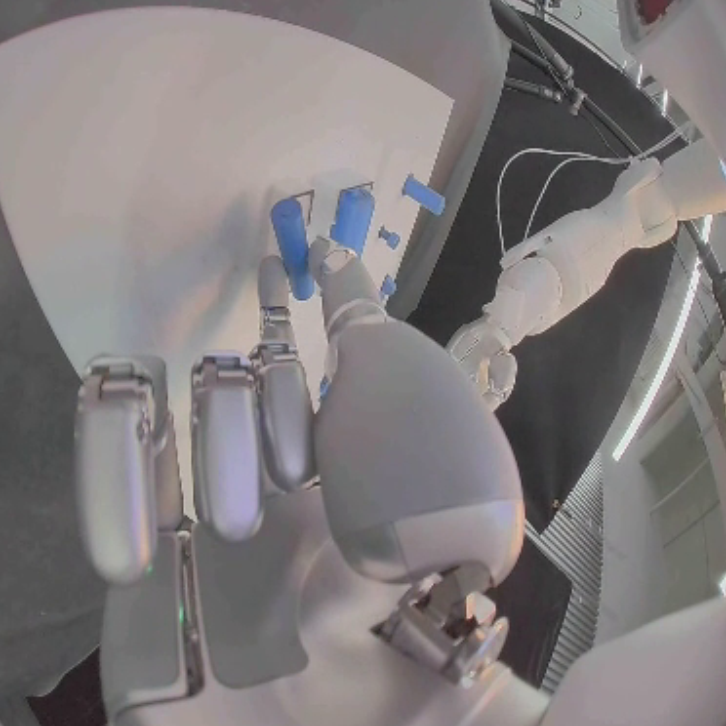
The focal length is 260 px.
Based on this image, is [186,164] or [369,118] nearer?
[186,164]

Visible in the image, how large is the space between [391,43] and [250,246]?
149 millimetres

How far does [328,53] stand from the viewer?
0.10 m

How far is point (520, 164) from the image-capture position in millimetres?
556

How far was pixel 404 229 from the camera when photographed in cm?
32.3

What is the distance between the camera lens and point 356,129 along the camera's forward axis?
145mm

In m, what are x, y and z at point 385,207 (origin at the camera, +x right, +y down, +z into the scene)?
(0.024, -0.119, 0.238)

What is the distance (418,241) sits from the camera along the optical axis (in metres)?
0.44

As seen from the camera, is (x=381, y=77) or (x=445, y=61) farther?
(x=445, y=61)

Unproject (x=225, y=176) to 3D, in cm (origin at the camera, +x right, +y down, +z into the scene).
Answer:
(-5.7, -6.3, 8.9)

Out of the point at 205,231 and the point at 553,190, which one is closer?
the point at 205,231

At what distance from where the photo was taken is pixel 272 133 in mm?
97

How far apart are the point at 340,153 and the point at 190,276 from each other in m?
0.11

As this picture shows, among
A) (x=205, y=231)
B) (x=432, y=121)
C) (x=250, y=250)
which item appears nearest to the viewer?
(x=205, y=231)

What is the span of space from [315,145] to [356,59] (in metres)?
0.05

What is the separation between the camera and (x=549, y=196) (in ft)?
1.80

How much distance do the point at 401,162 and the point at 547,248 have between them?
10.99 inches

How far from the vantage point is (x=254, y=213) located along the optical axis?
4.51 inches

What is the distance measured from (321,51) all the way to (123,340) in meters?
0.14

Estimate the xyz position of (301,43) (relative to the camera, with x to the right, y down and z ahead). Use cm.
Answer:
(-2.3, -11.4, 8.1)

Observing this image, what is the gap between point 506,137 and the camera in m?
0.54

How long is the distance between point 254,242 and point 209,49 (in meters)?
0.08

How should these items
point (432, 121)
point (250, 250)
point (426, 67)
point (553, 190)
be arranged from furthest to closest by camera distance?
point (553, 190)
point (432, 121)
point (426, 67)
point (250, 250)
